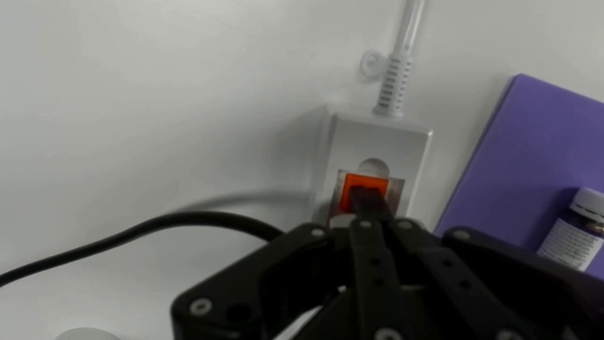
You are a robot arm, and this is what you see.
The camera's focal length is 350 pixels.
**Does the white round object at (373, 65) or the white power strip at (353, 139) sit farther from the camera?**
the white round object

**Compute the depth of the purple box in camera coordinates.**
20.4 cm

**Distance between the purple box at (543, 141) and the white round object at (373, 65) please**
11.2 cm

